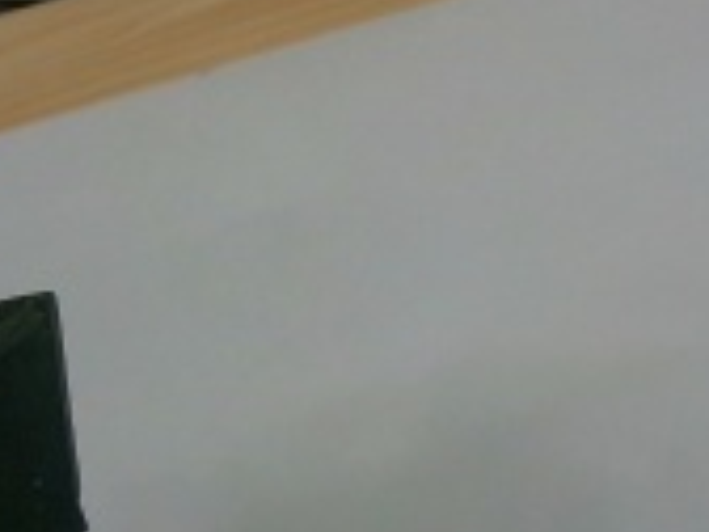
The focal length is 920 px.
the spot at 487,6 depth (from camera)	13.2in
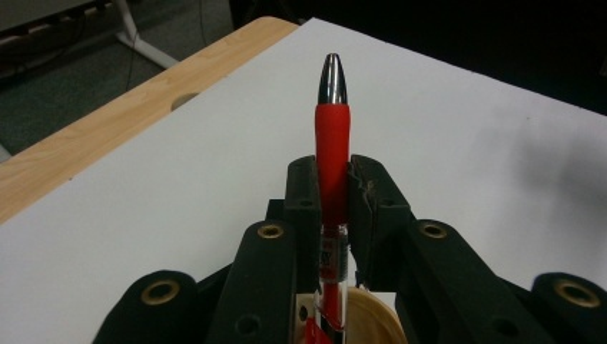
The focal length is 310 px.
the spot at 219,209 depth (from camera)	10.4in
